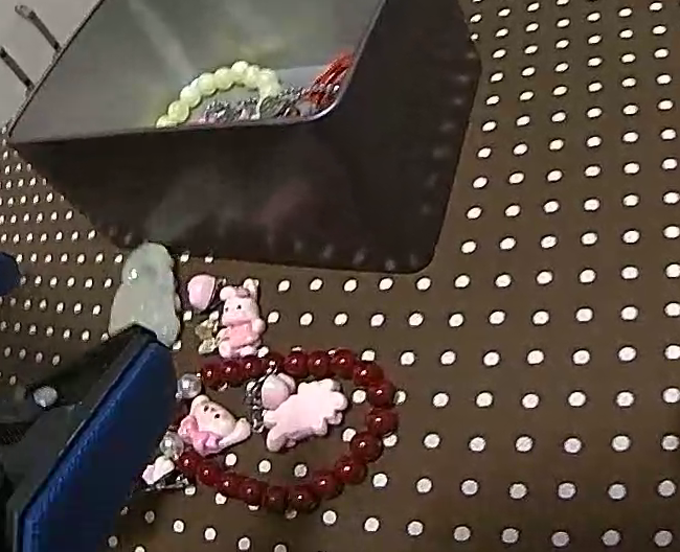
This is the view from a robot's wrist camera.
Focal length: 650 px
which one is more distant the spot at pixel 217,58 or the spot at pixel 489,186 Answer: spot at pixel 217,58
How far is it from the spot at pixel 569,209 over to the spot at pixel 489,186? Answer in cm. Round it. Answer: 3
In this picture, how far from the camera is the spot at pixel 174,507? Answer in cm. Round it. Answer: 18
